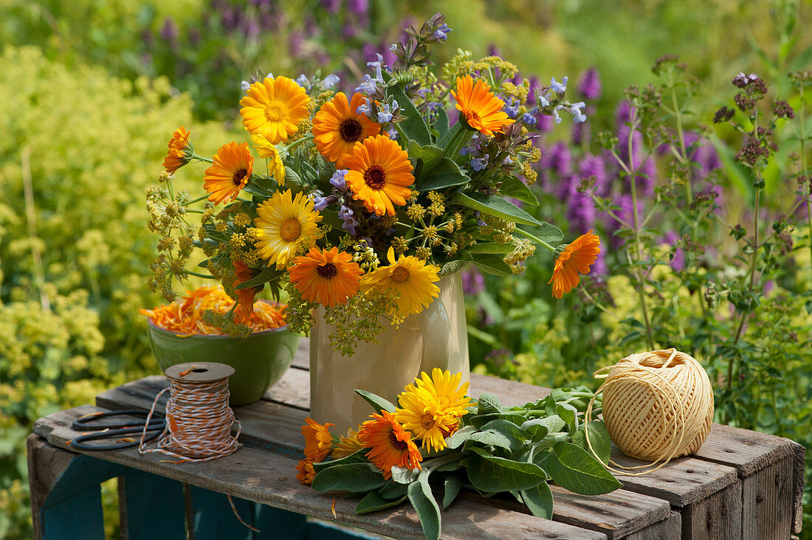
The real-world distance between the cream ceramic vase @ [387, 359] and the wooden crate @ [632, 510] is approximately 18 cm.
The green bowl is at a depth of 86 cm.
The surface at [328, 265] has a depth from the camera of 71 cm.
Taking depth into account, the bouquet of flowers @ [367, 190] and the green bowl @ [234, 352] are 22 cm apart.
